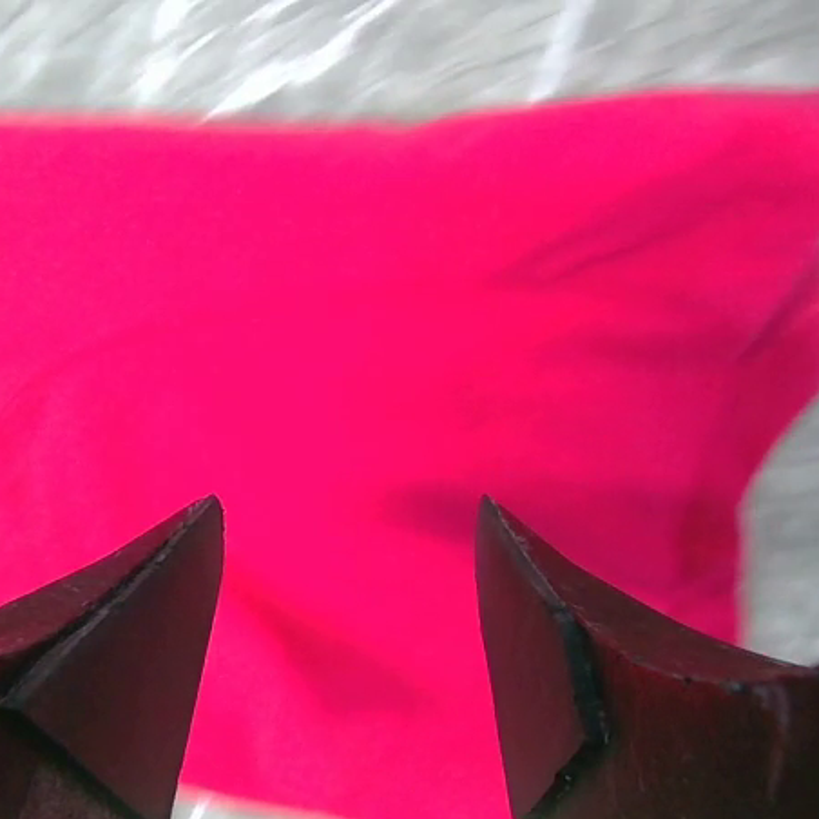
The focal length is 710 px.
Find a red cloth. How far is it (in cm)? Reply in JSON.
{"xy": [60, 330], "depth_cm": 21.2}
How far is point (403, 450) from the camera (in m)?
0.212
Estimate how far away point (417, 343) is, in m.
0.206
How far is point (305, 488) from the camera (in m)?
0.215
